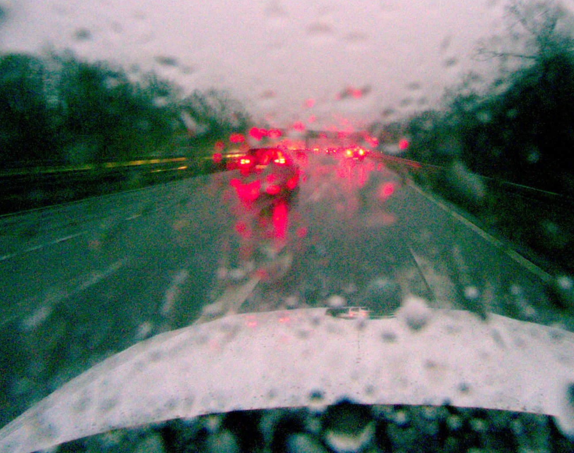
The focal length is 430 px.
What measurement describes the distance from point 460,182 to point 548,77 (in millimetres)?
6948

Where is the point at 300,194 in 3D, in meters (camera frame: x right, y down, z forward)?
(0.54, -1.10, 14.89)

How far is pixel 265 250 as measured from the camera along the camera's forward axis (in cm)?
673

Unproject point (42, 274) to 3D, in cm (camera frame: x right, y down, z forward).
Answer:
(-286, 51, 590)

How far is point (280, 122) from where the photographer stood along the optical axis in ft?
207

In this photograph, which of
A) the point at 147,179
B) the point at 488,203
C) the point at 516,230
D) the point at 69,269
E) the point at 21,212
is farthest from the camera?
the point at 147,179

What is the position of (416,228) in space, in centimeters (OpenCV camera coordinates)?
(240, 4, 767)

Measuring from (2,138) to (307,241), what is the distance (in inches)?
1834

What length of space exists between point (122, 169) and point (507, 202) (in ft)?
51.8

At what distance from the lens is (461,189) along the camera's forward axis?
13.0m

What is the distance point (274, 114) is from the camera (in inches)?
2477

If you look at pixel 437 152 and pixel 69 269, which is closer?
pixel 69 269

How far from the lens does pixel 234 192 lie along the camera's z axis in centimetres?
1507

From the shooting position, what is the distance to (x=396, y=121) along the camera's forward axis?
60119mm

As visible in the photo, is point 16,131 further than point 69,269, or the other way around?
point 16,131

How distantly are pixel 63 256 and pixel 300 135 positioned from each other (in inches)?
2298

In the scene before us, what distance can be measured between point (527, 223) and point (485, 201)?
9.43ft

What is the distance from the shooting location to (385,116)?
60158 millimetres

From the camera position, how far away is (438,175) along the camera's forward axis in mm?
19303

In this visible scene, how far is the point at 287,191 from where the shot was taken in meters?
15.0

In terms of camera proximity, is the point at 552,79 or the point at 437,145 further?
the point at 437,145

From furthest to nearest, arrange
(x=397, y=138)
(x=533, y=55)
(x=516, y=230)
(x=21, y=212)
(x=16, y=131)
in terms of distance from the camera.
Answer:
(x=397, y=138), (x=16, y=131), (x=533, y=55), (x=21, y=212), (x=516, y=230)

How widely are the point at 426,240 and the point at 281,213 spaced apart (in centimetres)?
880
